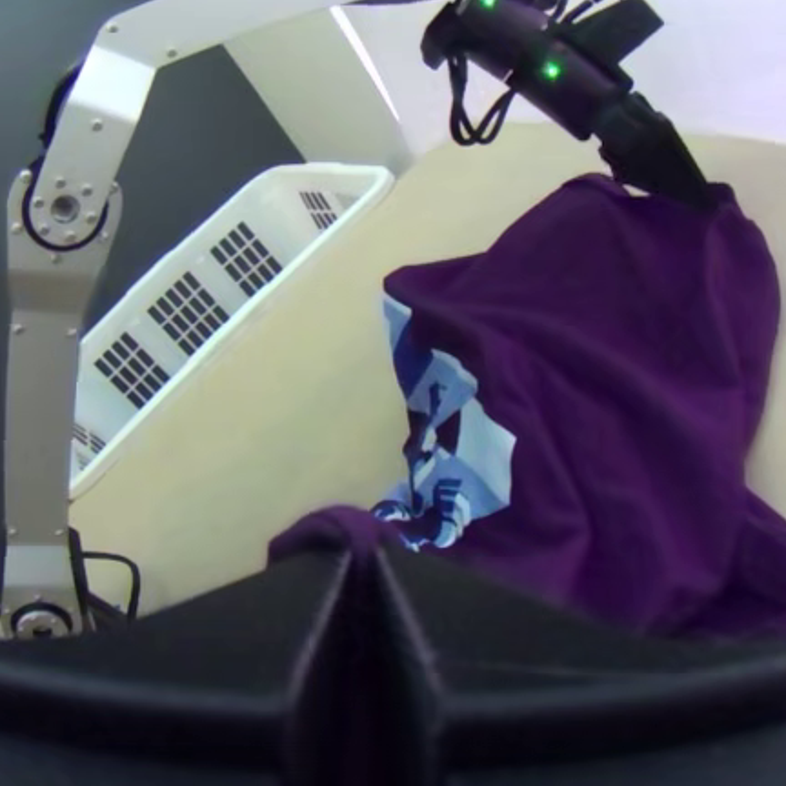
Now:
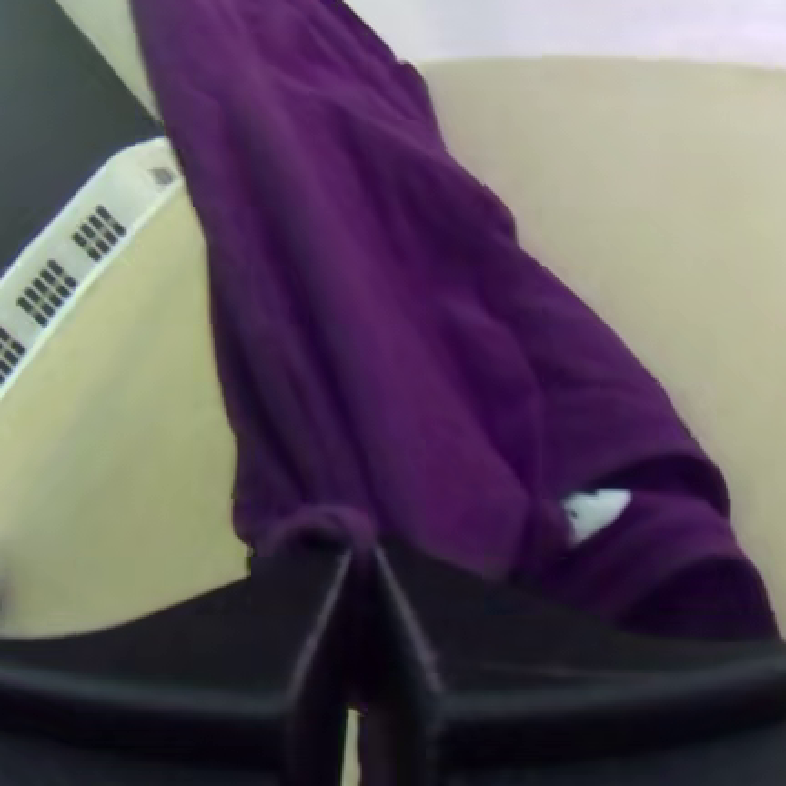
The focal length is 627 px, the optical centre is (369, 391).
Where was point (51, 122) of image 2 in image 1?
[181, 129]
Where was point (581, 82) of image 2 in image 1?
[774, 170]
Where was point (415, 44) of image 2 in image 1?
hidden
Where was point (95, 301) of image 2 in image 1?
[255, 329]
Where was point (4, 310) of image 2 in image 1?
[133, 318]
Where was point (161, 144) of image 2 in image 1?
[314, 169]
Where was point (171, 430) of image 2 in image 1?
[364, 486]
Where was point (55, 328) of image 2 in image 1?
[208, 352]
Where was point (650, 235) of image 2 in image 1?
out of view
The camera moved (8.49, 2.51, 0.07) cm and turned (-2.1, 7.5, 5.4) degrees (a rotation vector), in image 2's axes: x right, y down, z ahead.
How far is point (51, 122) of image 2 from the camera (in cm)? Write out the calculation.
In image 1: (181, 129)
Lens distortion: too large to triangulate
Depth by eye: about 132.5 cm
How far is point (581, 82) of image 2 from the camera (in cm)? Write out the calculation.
In image 1: (774, 170)
Lens distortion: too large to triangulate
Depth by eye: about 43.9 cm
